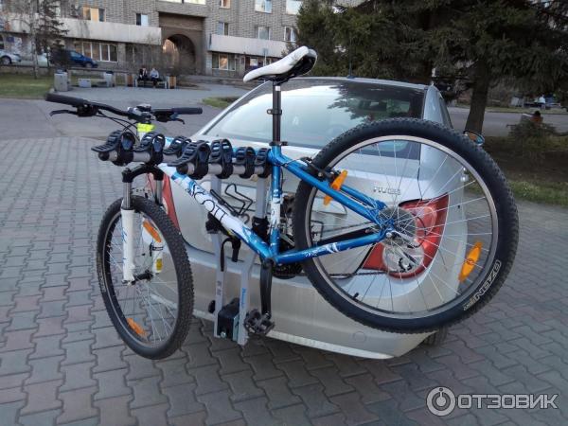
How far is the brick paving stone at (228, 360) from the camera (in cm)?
287.7
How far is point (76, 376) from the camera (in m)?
2.666
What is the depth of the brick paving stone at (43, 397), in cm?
247.5
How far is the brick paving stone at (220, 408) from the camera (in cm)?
246.7
